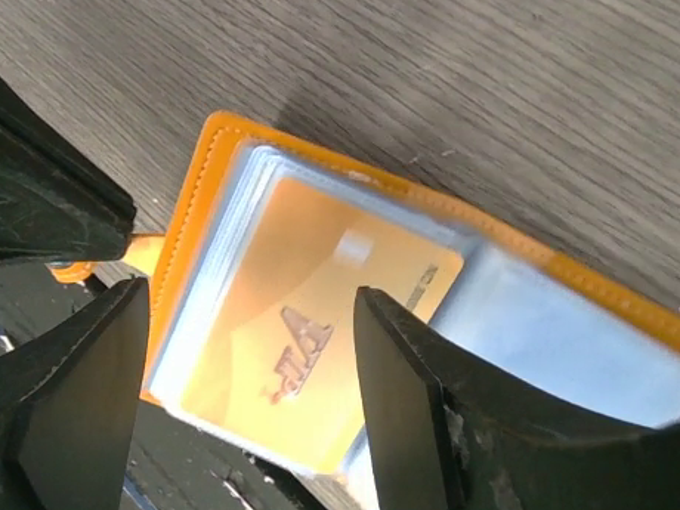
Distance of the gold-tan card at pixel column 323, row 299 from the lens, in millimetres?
179 millimetres.
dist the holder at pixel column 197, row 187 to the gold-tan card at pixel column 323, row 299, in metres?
0.047 metres.
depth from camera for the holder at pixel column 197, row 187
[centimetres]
17.2 centimetres.
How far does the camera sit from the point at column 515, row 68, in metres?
0.171 metres.
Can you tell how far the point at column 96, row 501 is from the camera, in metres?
0.102 metres.
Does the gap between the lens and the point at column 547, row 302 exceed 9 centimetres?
Yep.
